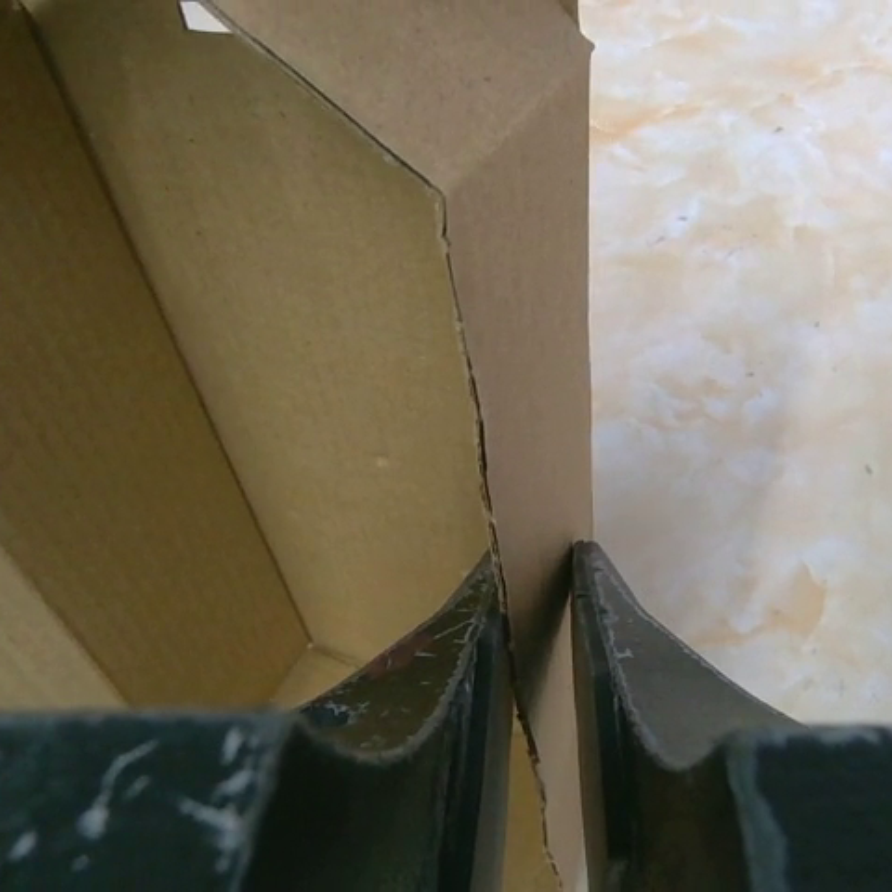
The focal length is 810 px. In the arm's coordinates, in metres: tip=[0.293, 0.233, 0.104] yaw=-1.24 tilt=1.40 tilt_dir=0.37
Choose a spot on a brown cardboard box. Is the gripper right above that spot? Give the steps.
Brown cardboard box: at (186, 255)
Going straight down, the gripper lands at: (546, 562)
Offset right in the picture ≈ -0.066 m
Offset up in the picture ≈ 0.055 m
Picture right, in the arm's axes = (cos(yaw), sin(yaw)) = (cos(-1.24), sin(-1.24)) = (0.325, -0.946)
Picture up, in the arm's axes = (-sin(yaw), cos(yaw)) = (0.946, 0.325)
Move = offset right × picture right + offset up × picture up = -0.066 × (0.325, -0.946) + 0.055 × (0.946, 0.325) = (0.031, 0.080) m
Goal = tip + move = (0.293, 0.233) + (0.031, 0.080) = (0.324, 0.313) m
Distance to move = √(0.031² + 0.080²) = 0.086 m
Lined up (within 0.02 m)? 0.086 ≥ 0.02, so no
